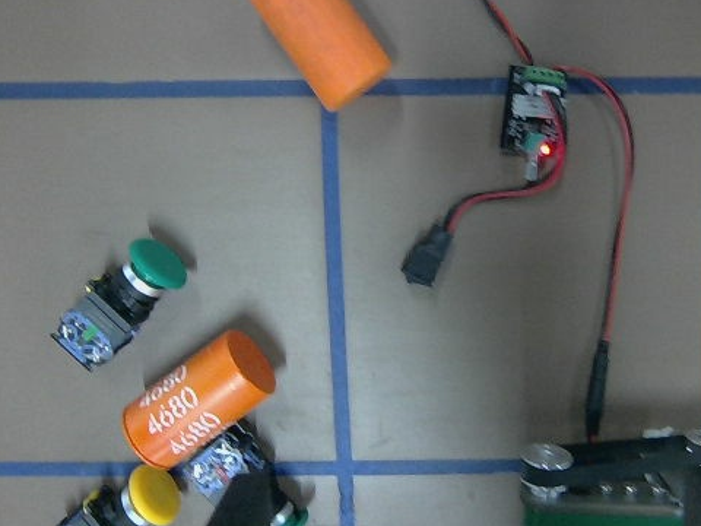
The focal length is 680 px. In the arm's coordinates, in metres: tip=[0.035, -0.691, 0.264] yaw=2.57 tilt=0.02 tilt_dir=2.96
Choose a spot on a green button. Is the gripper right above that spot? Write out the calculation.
Green button: at (156, 263)
Spot straight below the gripper: (435, 286)
Error right in the image ≈ -0.163 m
Error up in the image ≈ 0.022 m
Image right, in the arm's axes = (cos(yaw), sin(yaw)) = (cos(2.57), sin(2.57)) = (-0.841, 0.541)
Image up, in the arm's axes = (-sin(yaw), cos(yaw)) = (-0.541, -0.841)
Move = error right × image right + error up × image up = -0.163 × (-0.841, 0.541) + 0.022 × (-0.541, -0.841) = (0.125, -0.107) m
Target = tip + move = (0.035, -0.691) + (0.125, -0.107) = (0.160, -0.798) m
Distance to move = √(0.125² + (-0.107)²) = 0.165 m
Lined up (within 0.02 m)? 0.165 ≥ 0.02, so no
